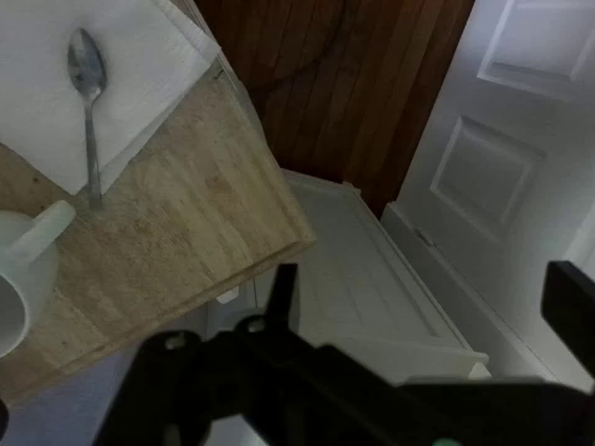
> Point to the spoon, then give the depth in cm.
(89,102), 38.1 cm
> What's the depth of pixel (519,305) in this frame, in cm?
89.0 cm from the camera.
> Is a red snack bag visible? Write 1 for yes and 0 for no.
0
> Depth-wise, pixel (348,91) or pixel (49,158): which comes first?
Pixel (49,158), by the look of it.
